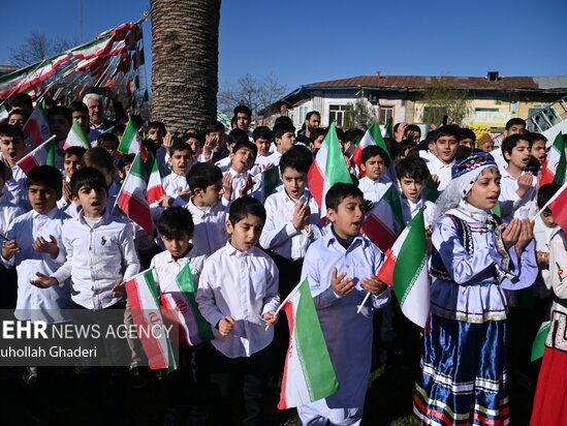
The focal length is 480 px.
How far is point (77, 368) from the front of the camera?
166 inches

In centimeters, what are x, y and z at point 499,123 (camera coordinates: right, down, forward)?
(1714, -710, 3901)

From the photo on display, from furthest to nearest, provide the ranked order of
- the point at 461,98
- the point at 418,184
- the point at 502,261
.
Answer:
the point at 461,98
the point at 418,184
the point at 502,261

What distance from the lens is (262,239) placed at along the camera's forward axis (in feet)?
13.3

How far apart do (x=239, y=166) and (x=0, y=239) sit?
238cm

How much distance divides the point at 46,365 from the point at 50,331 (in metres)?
0.31

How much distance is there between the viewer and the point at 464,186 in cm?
318

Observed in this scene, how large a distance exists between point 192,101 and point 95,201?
12.7ft

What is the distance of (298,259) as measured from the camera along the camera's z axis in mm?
4091

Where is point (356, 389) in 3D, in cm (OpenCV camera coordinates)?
(47, 113, 313)

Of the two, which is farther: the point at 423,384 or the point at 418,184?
the point at 418,184

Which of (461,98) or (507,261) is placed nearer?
(507,261)

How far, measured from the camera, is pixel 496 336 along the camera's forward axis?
9.99 ft

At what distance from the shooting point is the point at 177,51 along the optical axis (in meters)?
6.87

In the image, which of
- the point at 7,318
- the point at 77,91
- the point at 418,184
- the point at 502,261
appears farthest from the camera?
the point at 77,91

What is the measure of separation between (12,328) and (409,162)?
3717 millimetres

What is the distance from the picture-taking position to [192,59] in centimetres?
690

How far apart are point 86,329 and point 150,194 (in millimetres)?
1552

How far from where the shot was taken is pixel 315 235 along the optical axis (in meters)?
4.12

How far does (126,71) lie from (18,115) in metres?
3.72

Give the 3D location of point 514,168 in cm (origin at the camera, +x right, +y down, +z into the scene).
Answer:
(238, -46, 506)

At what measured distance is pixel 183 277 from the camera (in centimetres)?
310

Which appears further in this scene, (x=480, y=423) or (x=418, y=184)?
(x=418, y=184)
